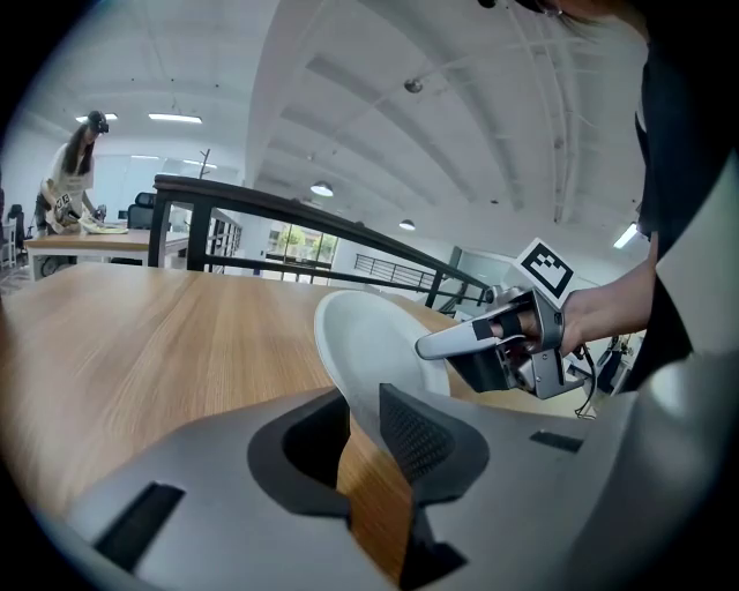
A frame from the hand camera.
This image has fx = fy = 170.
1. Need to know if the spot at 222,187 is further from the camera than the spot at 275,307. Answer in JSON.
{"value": true}
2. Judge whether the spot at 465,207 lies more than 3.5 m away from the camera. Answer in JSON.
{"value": true}
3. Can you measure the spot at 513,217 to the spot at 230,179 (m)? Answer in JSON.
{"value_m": 8.26}
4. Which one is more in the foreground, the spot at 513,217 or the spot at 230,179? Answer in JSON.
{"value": "spot at 230,179"}
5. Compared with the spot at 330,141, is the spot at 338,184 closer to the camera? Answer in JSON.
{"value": false}
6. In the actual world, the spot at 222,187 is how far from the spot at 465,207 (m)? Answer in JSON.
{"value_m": 6.78}
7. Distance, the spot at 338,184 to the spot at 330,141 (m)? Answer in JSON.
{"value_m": 2.04}
